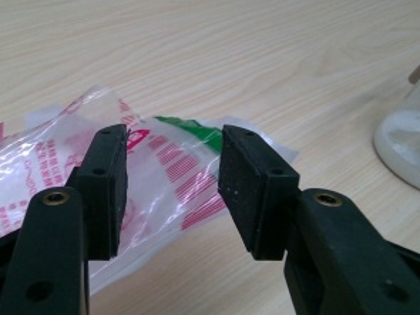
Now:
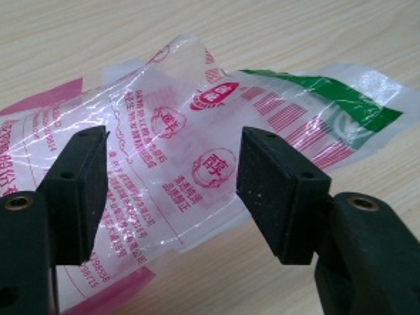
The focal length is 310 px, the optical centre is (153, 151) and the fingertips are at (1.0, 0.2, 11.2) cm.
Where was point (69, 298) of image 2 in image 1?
out of view
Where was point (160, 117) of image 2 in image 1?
[74, 164]
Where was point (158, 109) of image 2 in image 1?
[73, 155]
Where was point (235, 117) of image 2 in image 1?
[141, 165]
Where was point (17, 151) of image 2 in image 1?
out of view
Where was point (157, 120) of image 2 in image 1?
[71, 167]
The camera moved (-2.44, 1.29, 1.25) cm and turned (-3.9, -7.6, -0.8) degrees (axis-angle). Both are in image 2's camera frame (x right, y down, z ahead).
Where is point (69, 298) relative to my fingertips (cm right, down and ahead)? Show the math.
Same point in image 1: out of view, so can't triangulate
Depth by eye ≈ 12.0 cm
Right of the camera = (x − centre x) × depth / focal length = (69 − 153) × 12.0 / 310 = -3.3 cm
Down from the camera = (y − centre y) × depth / focal length = (298 − 151) × 12.0 / 310 = 5.7 cm
From the fingertips = (right, down, depth) − fingertips = (-3.3, 5.7, 12.0) − (1.0, 0.2, 11.2) = (-4.3, 5.5, 0.8) cm
Would the fingertips close on that exact spot? no
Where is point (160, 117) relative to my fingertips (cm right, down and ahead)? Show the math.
Same point in image 1: (74, 164)
Lens distortion: small
Without the rotation = (74, 164) rotated by (3.9, 7.6, 0.8) degrees = (117, 142)
Shift in x = 117 − 160 = -43 px
Pixels from centre = 117 − 153 = -36 px
Depth = (focal length × move right − pixels from centre × move ahead) / shift = (310 × (-2.44) − (-36) × 1.25) / (-43) = (-756.4 − (-45)) / (-43) = -711.4 / (-43) = 16.5 cm
Right of the camera = (x − centre x) × depth / focal length = (160 − 153) × 16.5 / 310 = 0.4 cm
Down from the camera = (y − centre y) × depth / focal length = (117 − 151) × 16.5 / 310 = -1.8 cm
From the fingertips = (right, down, depth) − fingertips = (0.4, -1.8, 16.5) − (1.0, 0.2, 11.2) = (-0.6, -2.0, 5.3) cm
Would the fingertips close on that exact spot? no
